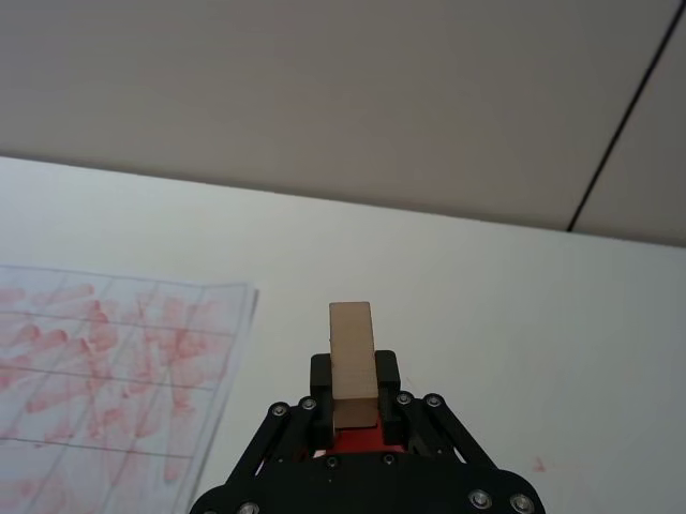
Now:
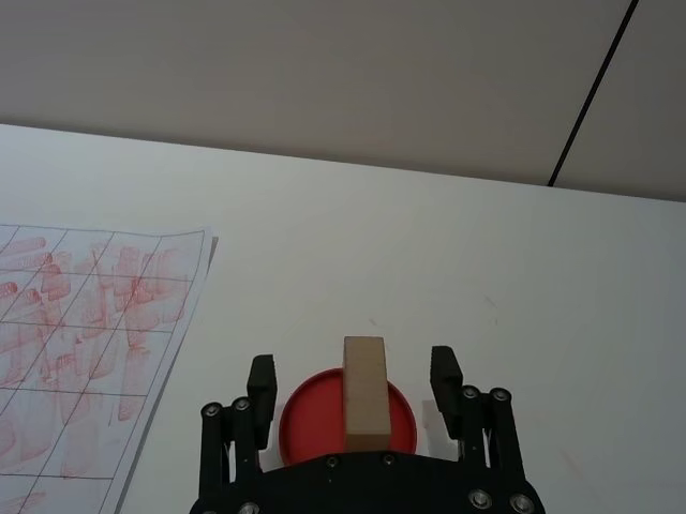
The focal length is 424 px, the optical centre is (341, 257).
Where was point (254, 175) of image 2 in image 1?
[293, 225]
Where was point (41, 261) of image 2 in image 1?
[89, 309]
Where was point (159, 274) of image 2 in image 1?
[202, 327]
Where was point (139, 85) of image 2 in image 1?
[186, 134]
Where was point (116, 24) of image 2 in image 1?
[169, 79]
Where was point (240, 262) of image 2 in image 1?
[281, 318]
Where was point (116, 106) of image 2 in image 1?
[161, 152]
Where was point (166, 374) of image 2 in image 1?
[211, 434]
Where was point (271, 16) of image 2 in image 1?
[319, 77]
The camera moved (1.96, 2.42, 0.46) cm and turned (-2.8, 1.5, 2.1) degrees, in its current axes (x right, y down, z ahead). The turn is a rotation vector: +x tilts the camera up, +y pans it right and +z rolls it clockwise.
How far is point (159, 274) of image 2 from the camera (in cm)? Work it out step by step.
Same point in image 1: (202, 327)
Lens distortion: small
With the camera's turn undone = (202, 327) rotated by (2.8, -1.5, -2.1) degrees = (193, 312)
Parallax in y = 312 − 274 = 38 px
Pixels from centre = 312 − 257 = 55 px
Depth = (focal length × move down − pixels from centre × move ahead) / parallax = (424 × 2.42 − 55 × 0.46) / 38 = (1026.08 − 25.3) / 38 = 1000.78 / 38 = 26.3 cm
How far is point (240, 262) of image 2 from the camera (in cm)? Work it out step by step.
Same point in image 1: (281, 318)
Lens distortion: small
With the camera's turn undone = (281, 318) rotated by (2.8, -1.5, -2.1) degrees = (272, 300)
Parallax in y = 300 − 262 = 38 px
Pixels from centre = 300 − 257 = 43 px
Depth = (focal length × move down − pixels from centre × move ahead) / parallax = (424 × 2.42 − 43 × 0.46) / 38 = (1026.08 − 19.78) / 38 = 1006.3 / 38 = 26.5 cm
